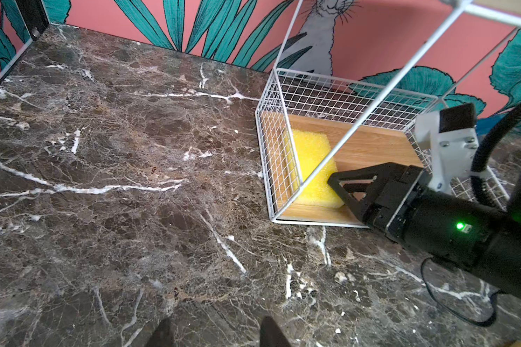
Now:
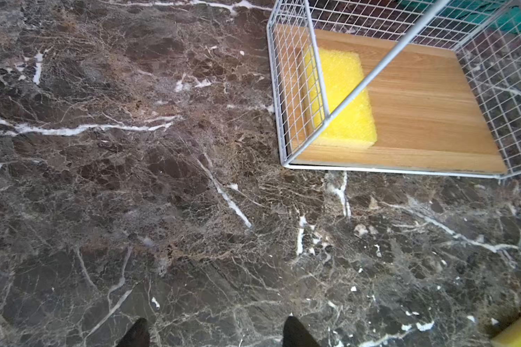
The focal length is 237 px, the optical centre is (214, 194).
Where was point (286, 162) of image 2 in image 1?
[274, 218]
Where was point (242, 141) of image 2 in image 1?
[237, 200]
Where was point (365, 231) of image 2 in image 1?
[344, 278]
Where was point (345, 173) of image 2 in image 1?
[324, 227]
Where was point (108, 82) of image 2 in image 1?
[130, 153]
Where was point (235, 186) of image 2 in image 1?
[232, 238]
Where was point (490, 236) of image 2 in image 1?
[454, 284]
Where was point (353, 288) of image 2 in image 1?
[337, 330]
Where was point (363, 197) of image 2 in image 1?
[341, 248]
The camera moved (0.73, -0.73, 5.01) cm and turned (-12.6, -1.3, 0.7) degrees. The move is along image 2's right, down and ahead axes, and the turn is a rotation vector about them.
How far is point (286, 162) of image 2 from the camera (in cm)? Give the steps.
Same point in image 1: (274, 218)
Lens distortion: small
With the camera's turn undone = (274, 218) rotated by (12.6, 1.3, -0.7) degrees = (280, 165)
Disparity in x = 280 − 286 = -6 px, too small to triangulate
Depth by eye ≈ 25.1 cm
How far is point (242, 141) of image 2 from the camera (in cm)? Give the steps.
Same point in image 1: (237, 200)
Lens distortion: small
With the camera's turn undone = (237, 200) rotated by (12.6, 1.3, -0.7) degrees = (243, 147)
Disparity in y = 147 − 141 = 6 px, too small to triangulate
Depth by eye ≈ 26.6 cm
